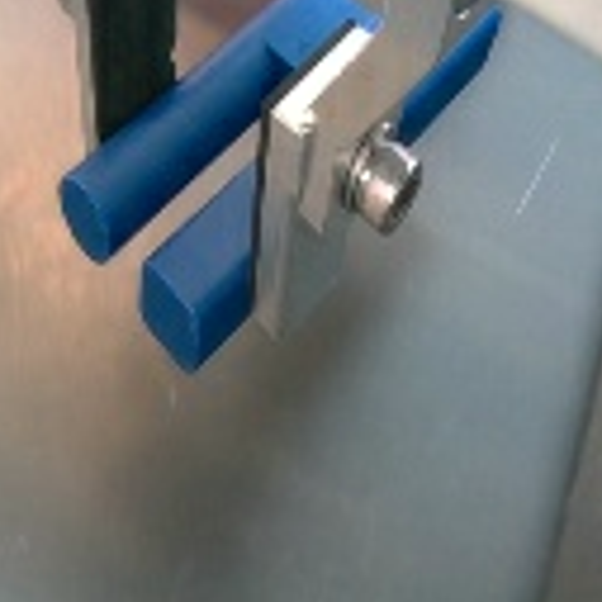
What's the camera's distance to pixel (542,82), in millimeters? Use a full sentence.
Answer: Pixel (542,82) sits 256 mm from the camera.
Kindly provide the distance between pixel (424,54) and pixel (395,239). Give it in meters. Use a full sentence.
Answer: The segment joining pixel (424,54) and pixel (395,239) has a length of 0.113 m.
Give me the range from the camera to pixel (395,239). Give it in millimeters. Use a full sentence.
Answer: From the lens, pixel (395,239) is about 213 mm away.
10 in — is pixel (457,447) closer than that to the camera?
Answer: yes
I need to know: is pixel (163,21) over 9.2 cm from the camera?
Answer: yes
